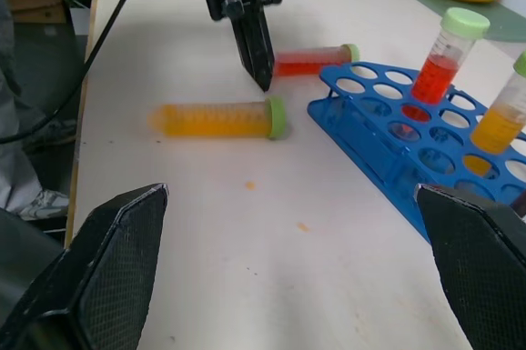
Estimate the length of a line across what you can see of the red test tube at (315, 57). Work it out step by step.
Physical span ~ 2.7 cm
Edges: (314, 48), (317, 74)
Apparent span = sqrt((317 - 314)**2 + (74 - 48)**2) = 26 px
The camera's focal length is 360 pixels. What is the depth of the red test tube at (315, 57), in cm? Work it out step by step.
Depth = focal length * physical span / apparent span = 360 * 2.7 / 26 = 37.4 cm
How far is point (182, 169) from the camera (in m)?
0.276
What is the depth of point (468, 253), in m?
0.077
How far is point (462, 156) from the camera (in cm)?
26.8
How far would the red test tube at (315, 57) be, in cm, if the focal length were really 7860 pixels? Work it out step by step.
Depth = focal length * physical span / apparent span = 7860 * 2.7 / 26 = 816.2 cm
